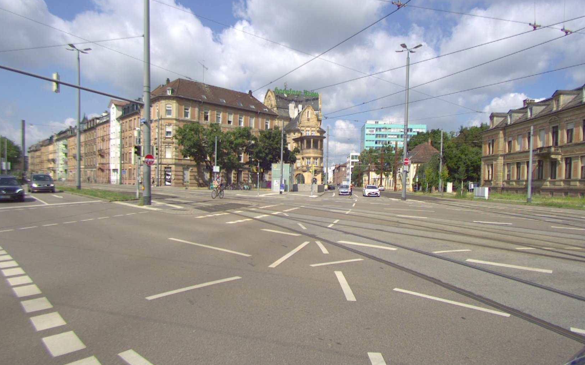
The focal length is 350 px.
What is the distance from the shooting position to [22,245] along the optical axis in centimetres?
804

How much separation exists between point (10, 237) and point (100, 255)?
417 cm

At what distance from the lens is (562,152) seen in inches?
1761

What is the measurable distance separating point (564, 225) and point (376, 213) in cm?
767

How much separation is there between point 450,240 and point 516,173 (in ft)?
179

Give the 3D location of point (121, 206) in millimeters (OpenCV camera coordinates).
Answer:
(-8855, 1204, 18280)

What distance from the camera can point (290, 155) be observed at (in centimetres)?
6709

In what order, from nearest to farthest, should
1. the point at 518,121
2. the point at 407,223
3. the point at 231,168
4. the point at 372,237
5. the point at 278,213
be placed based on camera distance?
the point at 372,237
the point at 407,223
the point at 278,213
the point at 518,121
the point at 231,168

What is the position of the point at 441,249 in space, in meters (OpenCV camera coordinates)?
(3.48, 1.52, 8.33)

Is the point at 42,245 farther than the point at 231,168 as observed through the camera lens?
No

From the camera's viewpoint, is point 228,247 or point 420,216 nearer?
point 228,247

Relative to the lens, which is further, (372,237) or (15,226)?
(15,226)

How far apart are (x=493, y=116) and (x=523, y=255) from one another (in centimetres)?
6212

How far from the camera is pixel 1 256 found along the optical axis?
688 centimetres

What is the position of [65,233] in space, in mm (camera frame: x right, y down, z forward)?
(-6392, 1373, 9917)

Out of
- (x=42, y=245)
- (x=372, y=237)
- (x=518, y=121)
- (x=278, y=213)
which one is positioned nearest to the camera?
(x=42, y=245)

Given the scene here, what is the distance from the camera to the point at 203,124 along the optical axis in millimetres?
65868

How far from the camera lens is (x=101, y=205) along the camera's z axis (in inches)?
739

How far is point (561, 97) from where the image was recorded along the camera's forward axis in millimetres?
46455

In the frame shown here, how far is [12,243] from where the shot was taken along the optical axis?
835 cm

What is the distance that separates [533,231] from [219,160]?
51099 mm

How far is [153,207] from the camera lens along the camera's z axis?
18012 mm

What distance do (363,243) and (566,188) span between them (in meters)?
47.7
